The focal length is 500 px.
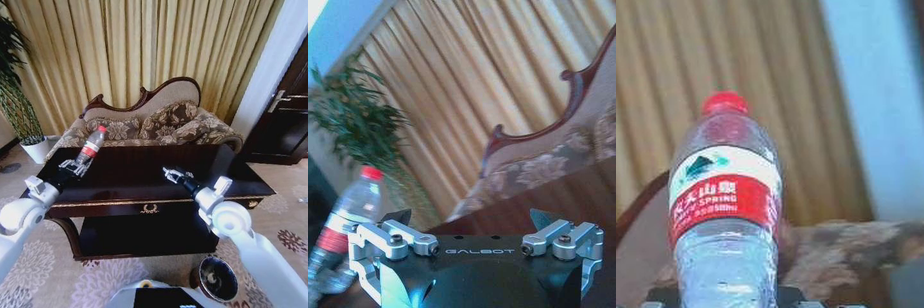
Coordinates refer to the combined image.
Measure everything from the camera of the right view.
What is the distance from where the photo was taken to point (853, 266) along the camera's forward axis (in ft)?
4.61

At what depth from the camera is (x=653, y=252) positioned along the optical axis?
1.57 m

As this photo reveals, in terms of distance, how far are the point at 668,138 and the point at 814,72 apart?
37.96 inches

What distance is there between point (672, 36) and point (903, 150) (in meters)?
1.20

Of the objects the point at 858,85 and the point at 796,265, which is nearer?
the point at 796,265

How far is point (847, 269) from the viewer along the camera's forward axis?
1.40m

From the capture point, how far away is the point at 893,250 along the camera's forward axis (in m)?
1.43

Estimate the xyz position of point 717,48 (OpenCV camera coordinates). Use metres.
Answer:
(-0.269, -0.532, 2.561)

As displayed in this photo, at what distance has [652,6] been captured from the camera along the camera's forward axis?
7.826ft

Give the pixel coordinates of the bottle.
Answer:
[725,203]

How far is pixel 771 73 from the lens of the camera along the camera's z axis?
2721 millimetres

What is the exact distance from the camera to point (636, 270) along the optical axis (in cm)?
155.6

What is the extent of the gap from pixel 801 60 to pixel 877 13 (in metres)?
0.66

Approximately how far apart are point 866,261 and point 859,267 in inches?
1.11

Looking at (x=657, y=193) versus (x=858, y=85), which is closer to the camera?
(x=657, y=193)

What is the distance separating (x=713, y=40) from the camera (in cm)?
255.0

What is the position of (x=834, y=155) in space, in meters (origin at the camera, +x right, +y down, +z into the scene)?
(0.351, 0.011, 2.878)
